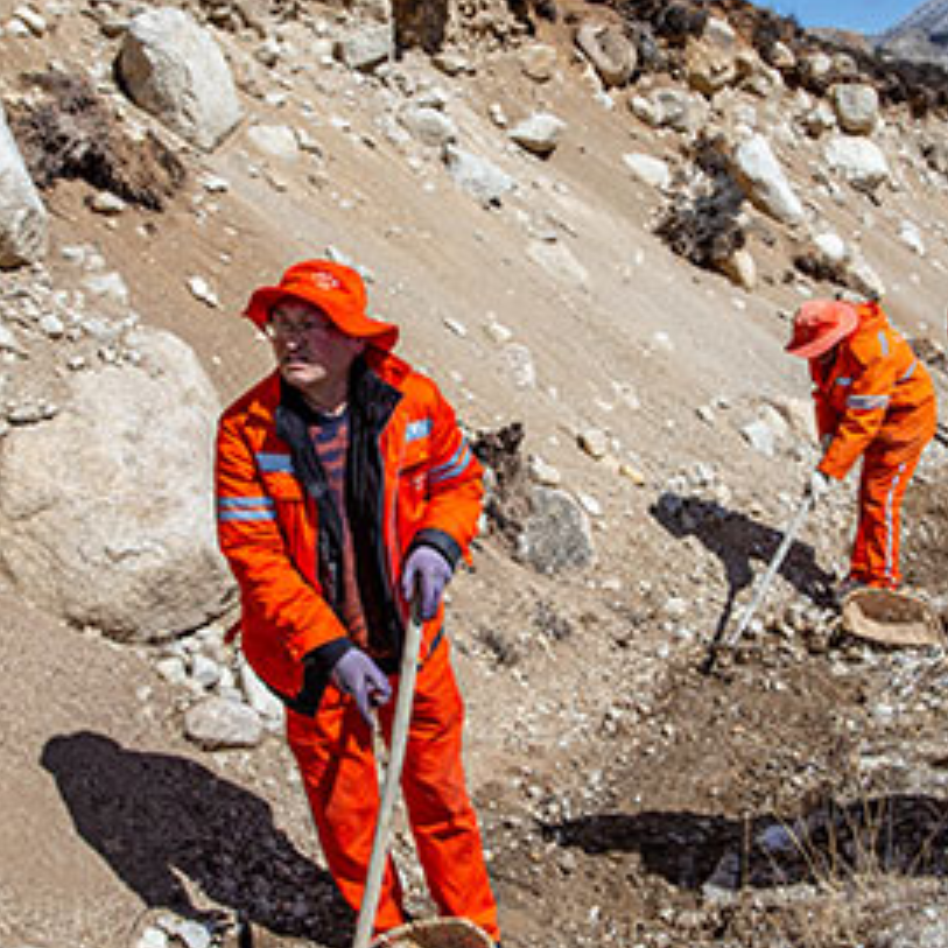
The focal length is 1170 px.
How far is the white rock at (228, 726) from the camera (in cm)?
405.1
